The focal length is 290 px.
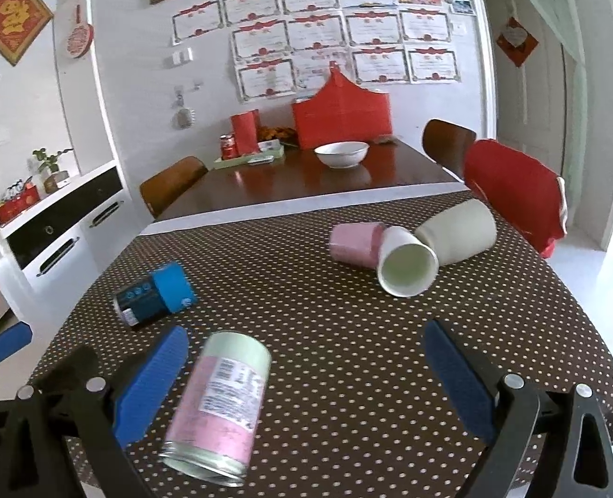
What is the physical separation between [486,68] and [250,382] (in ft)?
5.62

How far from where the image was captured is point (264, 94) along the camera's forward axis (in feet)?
4.17

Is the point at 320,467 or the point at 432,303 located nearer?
the point at 320,467

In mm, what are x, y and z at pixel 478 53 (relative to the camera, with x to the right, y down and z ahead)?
(911, -1021, 1074)

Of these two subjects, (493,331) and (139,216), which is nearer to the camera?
(493,331)

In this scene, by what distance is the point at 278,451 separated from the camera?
0.690 ft

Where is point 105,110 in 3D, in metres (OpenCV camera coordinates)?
(-1.189, -0.806, 1.265)

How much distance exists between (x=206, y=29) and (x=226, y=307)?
141.6cm

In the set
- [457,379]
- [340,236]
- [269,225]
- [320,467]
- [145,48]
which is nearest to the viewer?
[457,379]

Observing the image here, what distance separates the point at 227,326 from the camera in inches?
14.18

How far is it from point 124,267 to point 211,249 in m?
0.21

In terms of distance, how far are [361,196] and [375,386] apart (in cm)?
47.2

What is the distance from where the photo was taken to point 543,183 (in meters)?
0.46

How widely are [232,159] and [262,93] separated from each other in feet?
1.36

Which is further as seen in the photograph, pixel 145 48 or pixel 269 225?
pixel 145 48

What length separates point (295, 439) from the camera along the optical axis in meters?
0.22

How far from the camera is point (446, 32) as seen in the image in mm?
1039

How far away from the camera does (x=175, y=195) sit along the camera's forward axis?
3.372ft

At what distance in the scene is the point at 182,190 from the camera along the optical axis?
106.9 cm

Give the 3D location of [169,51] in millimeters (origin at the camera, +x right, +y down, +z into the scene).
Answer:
(-715, -1020, 1129)

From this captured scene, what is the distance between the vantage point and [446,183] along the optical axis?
0.65m

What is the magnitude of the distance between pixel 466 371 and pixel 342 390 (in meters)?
0.21

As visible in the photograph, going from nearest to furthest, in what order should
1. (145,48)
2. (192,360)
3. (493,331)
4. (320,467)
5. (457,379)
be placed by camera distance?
1. (457,379)
2. (320,467)
3. (493,331)
4. (192,360)
5. (145,48)
